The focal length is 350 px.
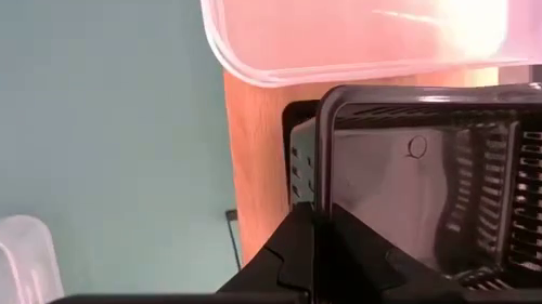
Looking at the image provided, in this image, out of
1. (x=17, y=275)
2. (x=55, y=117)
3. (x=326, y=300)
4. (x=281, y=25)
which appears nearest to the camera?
(x=326, y=300)

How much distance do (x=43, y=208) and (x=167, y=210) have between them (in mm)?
112

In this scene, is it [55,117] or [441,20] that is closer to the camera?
[441,20]

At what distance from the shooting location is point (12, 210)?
33.8 centimetres

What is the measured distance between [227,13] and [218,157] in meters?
0.181

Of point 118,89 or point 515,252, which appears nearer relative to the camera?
point 515,252

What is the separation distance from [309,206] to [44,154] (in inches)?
12.83

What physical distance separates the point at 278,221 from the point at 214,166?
0.151m

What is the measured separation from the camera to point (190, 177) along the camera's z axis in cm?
36.6

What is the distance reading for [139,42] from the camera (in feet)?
1.141

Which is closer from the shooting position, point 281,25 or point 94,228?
point 281,25

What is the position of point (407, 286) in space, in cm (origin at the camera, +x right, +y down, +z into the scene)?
(2.4, 2.3, 5.9)

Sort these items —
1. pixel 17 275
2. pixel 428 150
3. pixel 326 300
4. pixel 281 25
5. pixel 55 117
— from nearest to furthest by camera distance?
1. pixel 326 300
2. pixel 428 150
3. pixel 281 25
4. pixel 17 275
5. pixel 55 117

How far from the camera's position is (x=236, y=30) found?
0.216 metres

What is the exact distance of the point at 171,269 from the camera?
1.211 feet

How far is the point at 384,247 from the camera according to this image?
0.244 feet

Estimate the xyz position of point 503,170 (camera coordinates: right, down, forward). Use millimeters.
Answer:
(118, 9, 172)

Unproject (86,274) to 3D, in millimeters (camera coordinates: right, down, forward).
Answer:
(-182, 121, 353)

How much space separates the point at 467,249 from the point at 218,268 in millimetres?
268

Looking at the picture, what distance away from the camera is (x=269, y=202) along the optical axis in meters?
0.236

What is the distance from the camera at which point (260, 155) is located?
9.13 inches

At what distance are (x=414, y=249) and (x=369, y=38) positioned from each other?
13.9cm

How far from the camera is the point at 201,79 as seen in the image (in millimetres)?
361
